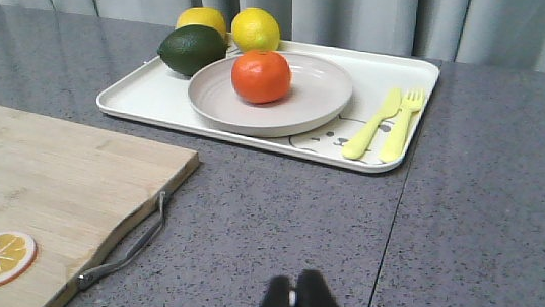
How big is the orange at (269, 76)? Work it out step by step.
Actual size ≈ 6.9 cm
Edge pixels: (231, 76), (290, 76)
Apparent size = 290 − 231 = 59 px
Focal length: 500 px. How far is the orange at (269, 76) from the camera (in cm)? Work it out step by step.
Depth = focal length × actual size / apparent size = 500 × 6.9 / 59 = 58.5 cm
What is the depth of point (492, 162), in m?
0.51
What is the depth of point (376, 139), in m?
0.54
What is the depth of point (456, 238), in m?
0.42
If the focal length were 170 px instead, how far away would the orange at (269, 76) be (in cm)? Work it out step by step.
Depth = focal length × actual size / apparent size = 170 × 6.9 / 59 = 19.9 cm
